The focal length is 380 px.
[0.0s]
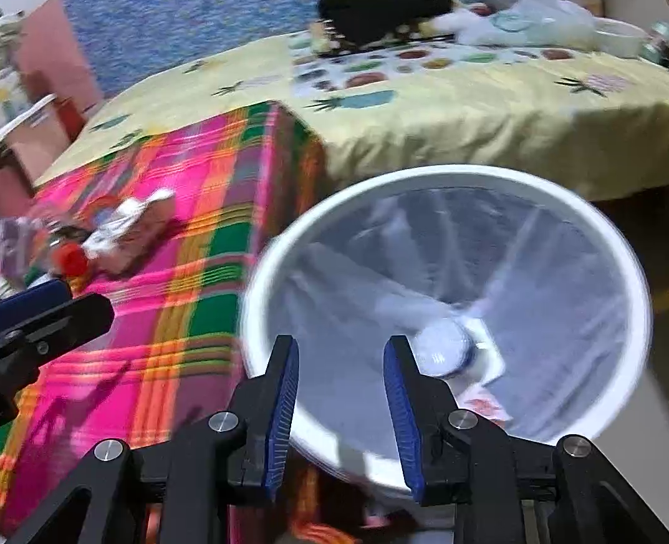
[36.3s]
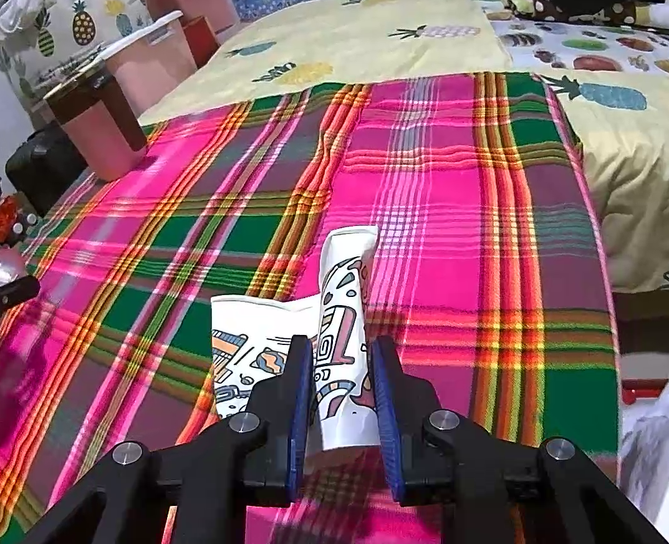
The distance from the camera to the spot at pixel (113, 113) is 326 millimeters.
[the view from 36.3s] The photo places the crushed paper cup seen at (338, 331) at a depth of 120 millimeters.
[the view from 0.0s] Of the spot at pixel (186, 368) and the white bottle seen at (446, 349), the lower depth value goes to the spot at pixel (186, 368).
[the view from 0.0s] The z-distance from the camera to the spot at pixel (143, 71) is 1298 millimeters.
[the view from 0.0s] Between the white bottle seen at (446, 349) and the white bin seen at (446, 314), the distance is 50 millimeters.
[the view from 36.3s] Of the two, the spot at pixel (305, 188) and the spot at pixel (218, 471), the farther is the spot at pixel (305, 188).
